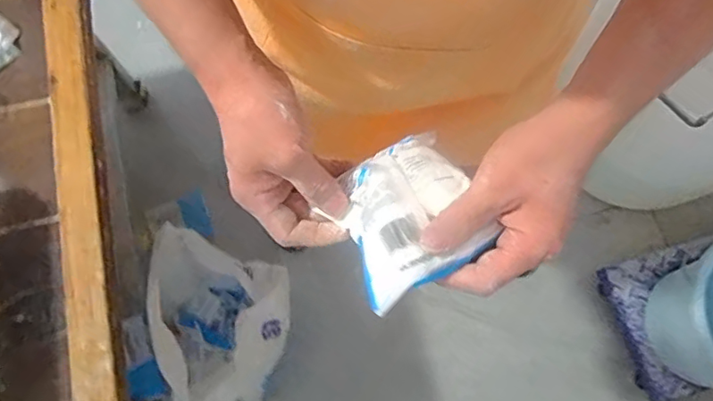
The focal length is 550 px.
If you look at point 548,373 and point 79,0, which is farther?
point 548,373

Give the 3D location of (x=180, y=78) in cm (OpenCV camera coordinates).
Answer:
(-48.4, -33.8, 153.2)

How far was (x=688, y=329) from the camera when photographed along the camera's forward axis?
3.612ft

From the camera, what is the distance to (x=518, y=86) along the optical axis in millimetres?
607

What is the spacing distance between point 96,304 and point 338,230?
300 millimetres

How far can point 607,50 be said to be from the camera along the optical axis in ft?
1.19

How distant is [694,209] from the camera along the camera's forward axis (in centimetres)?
144.2

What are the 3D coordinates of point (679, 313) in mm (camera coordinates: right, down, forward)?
(671, 234, 1132)

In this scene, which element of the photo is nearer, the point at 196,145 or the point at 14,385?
the point at 14,385

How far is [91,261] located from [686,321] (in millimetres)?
1103

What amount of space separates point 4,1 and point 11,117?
142 mm

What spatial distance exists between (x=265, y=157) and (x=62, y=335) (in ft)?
1.09

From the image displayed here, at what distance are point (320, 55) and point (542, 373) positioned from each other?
3.703 ft

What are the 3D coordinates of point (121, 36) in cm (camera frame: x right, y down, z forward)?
(-58.2, -40.8, 138.1)

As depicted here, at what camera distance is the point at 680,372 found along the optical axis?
112.0 cm

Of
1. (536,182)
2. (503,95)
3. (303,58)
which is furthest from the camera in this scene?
(503,95)

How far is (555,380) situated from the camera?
136.3cm

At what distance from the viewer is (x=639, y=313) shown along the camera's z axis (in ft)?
3.88

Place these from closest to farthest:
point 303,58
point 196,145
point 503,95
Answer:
point 303,58 → point 503,95 → point 196,145

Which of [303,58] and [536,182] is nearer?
[536,182]

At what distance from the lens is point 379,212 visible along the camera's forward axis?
37.0cm

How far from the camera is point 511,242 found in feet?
1.14

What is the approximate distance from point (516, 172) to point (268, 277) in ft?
2.28
